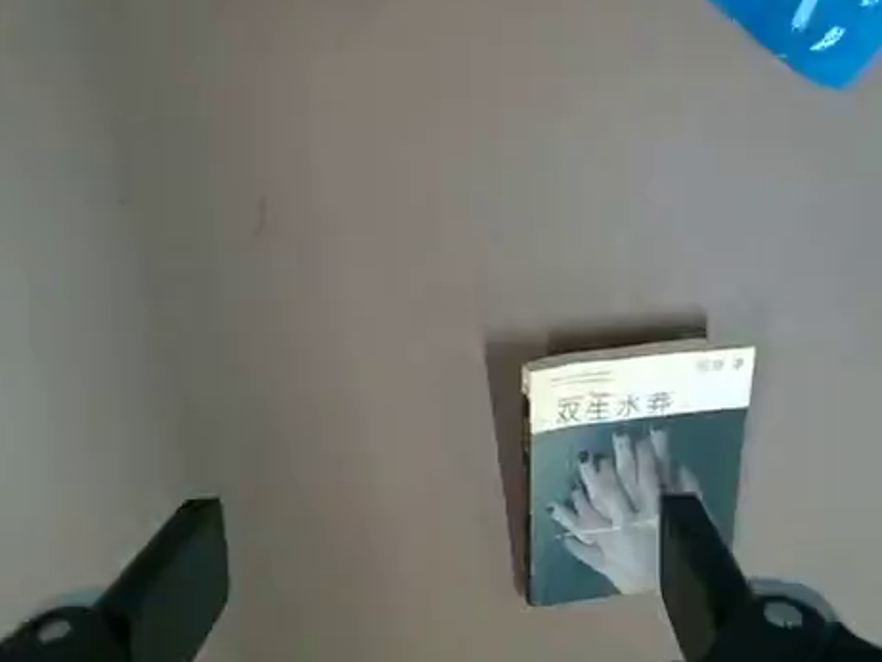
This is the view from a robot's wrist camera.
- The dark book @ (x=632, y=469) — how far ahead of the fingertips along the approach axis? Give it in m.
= 0.372
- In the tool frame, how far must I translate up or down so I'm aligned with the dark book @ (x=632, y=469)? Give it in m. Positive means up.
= -0.156
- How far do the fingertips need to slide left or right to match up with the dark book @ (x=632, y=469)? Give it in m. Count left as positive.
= -0.111
